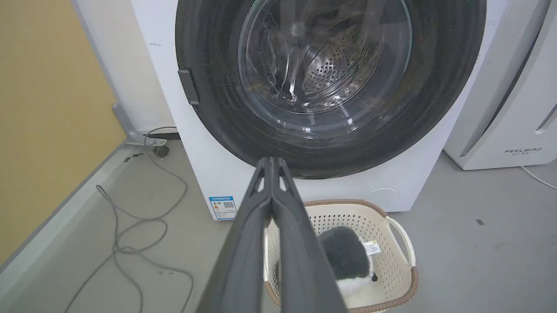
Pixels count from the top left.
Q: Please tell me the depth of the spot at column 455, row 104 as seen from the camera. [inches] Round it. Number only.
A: 17
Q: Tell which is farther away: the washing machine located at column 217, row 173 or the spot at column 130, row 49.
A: spot at column 130, row 49
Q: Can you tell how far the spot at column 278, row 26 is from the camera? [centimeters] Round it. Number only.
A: 38
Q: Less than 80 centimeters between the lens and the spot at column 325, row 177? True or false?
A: True
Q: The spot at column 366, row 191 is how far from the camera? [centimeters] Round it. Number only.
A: 58
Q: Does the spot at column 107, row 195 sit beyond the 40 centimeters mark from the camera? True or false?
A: True
